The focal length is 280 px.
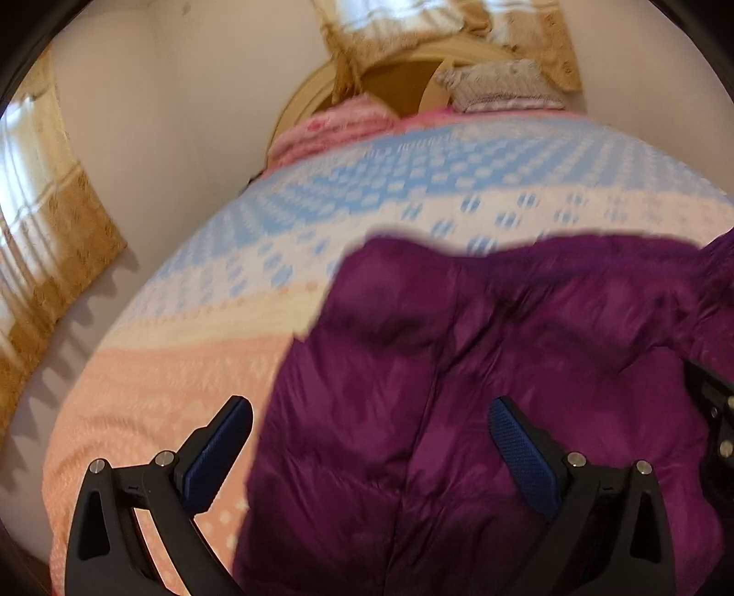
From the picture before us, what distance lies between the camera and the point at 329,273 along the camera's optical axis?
0.896 feet

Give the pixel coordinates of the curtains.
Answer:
(51, 192)

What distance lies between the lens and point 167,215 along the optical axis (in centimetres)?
139.0

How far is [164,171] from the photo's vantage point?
4.317ft

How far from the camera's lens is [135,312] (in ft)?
1.442

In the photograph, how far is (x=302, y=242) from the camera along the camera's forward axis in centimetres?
35.0

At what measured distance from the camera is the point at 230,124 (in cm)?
144.7

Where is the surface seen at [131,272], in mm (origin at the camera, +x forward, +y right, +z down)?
(1164, -1346, -241)

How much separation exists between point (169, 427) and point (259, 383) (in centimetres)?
10.1

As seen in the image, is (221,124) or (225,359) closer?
(225,359)

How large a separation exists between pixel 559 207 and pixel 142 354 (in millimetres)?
554

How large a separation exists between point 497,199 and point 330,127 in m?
1.043

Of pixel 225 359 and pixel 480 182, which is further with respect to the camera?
pixel 480 182

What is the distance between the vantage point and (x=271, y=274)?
313mm

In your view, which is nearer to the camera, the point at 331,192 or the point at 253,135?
the point at 331,192

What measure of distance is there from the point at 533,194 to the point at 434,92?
136.8cm

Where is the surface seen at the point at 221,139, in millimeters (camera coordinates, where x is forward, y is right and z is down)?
(1530, -1059, -1256)

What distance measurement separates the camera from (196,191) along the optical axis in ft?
5.283
